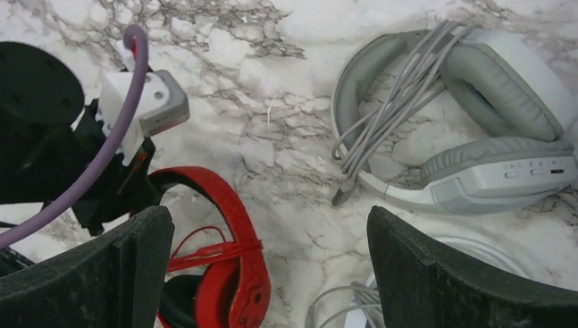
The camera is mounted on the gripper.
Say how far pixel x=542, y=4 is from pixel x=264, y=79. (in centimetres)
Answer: roughly 29.0 centimetres
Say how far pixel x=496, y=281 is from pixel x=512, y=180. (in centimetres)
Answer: roughly 25.5 centimetres
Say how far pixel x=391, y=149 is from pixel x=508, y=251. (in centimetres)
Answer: roughly 14.8 centimetres
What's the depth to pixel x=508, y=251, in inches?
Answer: That's 14.7 inches.
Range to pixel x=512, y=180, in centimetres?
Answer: Maybe 29.7 centimetres.
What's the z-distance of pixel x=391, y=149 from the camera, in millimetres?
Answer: Close to 409 millimetres.
